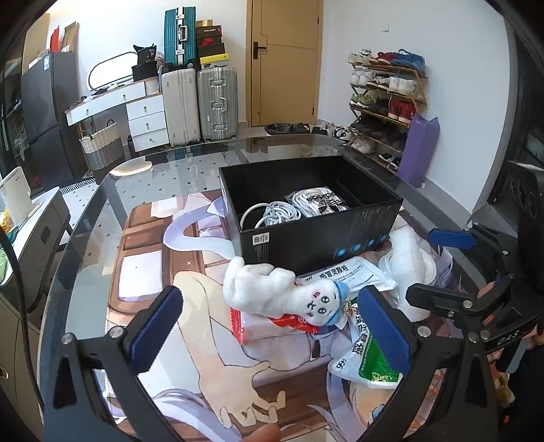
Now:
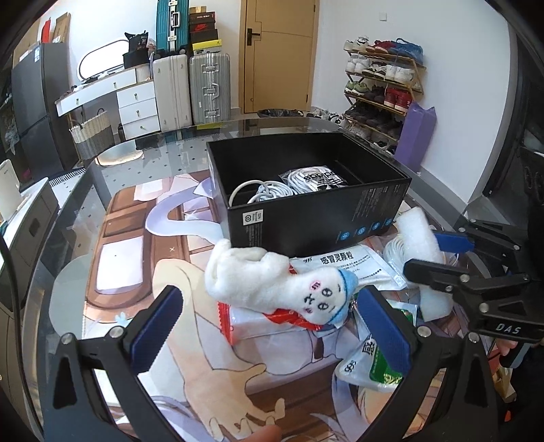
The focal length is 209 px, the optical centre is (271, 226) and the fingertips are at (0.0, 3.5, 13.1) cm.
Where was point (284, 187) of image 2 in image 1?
[288, 206]
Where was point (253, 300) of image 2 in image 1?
[266, 307]
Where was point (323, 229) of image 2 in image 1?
[322, 247]
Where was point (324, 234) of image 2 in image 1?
[323, 250]
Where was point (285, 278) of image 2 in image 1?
[291, 289]
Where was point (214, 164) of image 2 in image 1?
[226, 188]
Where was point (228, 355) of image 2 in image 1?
[239, 354]
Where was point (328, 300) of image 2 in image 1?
[326, 305]
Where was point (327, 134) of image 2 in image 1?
[328, 158]
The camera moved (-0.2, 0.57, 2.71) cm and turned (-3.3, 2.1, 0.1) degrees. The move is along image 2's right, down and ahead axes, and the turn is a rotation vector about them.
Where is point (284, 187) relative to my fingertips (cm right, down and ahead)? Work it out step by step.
Match in image 1: (288, 206)
Lens distortion: small
Without the rotation = (288, 206) rotated by (3.3, -2.1, -0.1) degrees = (280, 194)
Shift in y = 194 - 187 = 7 px, too small to triangulate
Depth ≈ 22.2 cm
Right of the camera = (x - centre x) * depth / focal length = (284 - 271) * 22.2 / 209 = 1.4 cm
Down from the camera = (y - centre y) * depth / focal length = (187 - 226) * 22.2 / 209 = -4.1 cm
From the fingertips = (right, down, depth) - fingertips = (1.4, -4.1, 22.2) - (0.0, 3.5, 13.1) = (1.4, -7.6, 9.1) cm
Between the fingers? no
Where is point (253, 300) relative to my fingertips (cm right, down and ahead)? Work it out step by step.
Match in image 1: (266, 307)
Lens distortion: small
Without the rotation = (266, 307) rotated by (3.3, -2.1, -0.1) degrees = (259, 294)
Shift in x = 259 - 253 = 6 px, too small to triangulate
Depth ≈ 11.1 cm
Right of the camera ≈ -1.0 cm
Down from the camera ≈ 4.1 cm
From the fingertips = (right, down, depth) - fingertips = (-1.0, 4.1, 11.1) - (0.0, 3.5, 13.1) = (-1.0, 0.6, -2.0) cm
Between the fingers? yes
